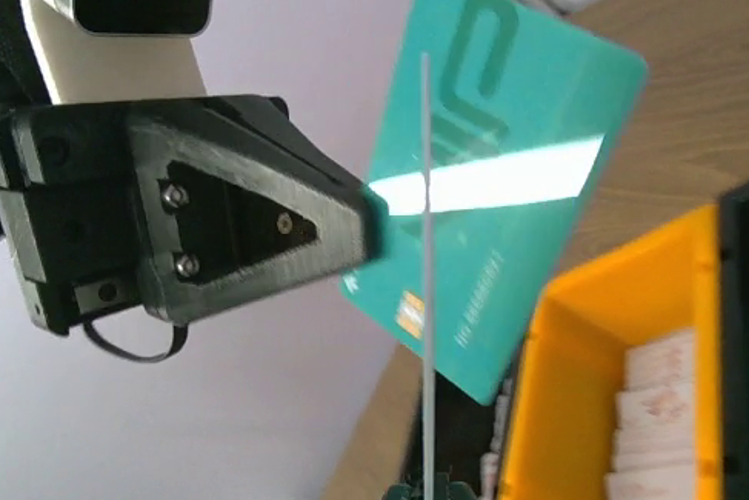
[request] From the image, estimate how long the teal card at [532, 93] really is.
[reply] 8.1 centimetres
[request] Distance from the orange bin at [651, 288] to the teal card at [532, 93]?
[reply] 22.4 centimetres
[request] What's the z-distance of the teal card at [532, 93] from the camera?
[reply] 11.5 centimetres
